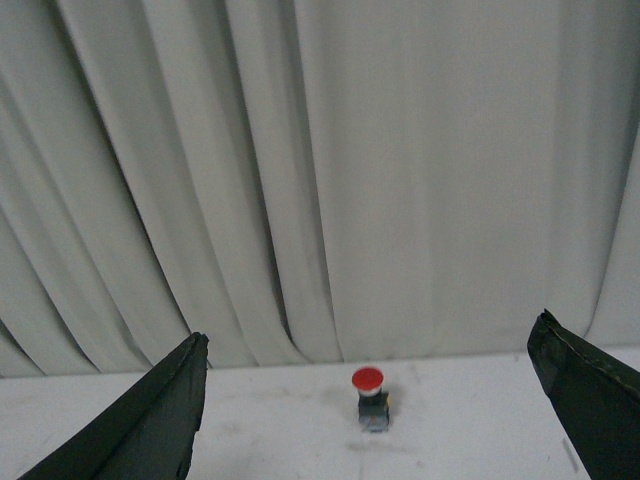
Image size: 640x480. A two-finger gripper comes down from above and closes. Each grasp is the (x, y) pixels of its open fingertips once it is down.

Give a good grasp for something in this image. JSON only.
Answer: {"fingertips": [[347, 396], [397, 398]]}

